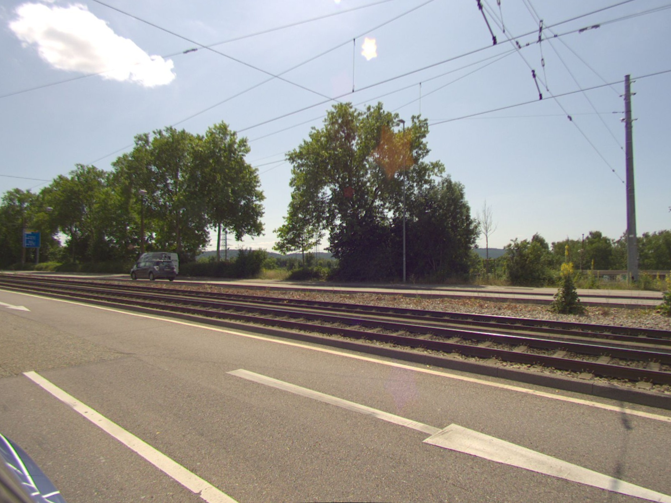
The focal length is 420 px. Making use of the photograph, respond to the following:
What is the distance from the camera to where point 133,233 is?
210ft

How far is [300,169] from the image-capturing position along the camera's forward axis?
108 ft

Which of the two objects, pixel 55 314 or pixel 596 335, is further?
pixel 55 314

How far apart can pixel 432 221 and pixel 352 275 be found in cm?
833

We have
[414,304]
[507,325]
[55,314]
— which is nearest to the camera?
[507,325]

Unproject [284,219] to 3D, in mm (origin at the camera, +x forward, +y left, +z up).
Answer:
(38174, 4545, 2845)

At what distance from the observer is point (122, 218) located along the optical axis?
60425mm

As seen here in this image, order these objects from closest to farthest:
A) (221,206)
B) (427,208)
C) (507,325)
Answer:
(507,325)
(427,208)
(221,206)

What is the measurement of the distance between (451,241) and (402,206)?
30.7 ft

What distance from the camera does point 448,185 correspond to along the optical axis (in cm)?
2975

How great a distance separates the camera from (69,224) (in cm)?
6376

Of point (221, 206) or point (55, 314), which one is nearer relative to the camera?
point (55, 314)

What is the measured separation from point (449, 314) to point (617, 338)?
4613 mm

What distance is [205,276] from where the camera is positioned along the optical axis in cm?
4681

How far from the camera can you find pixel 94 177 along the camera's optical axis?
69.5 m

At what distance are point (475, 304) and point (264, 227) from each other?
120 feet

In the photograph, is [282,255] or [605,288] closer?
[605,288]

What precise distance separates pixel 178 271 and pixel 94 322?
22009mm

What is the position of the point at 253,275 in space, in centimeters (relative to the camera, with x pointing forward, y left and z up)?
(4268, 828, -238)

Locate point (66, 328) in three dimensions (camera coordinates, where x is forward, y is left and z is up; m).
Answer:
(9.52, 5.98, -1.67)

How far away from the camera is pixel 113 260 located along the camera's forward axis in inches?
2635

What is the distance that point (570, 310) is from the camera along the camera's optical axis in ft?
39.0

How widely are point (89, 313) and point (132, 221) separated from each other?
178 ft
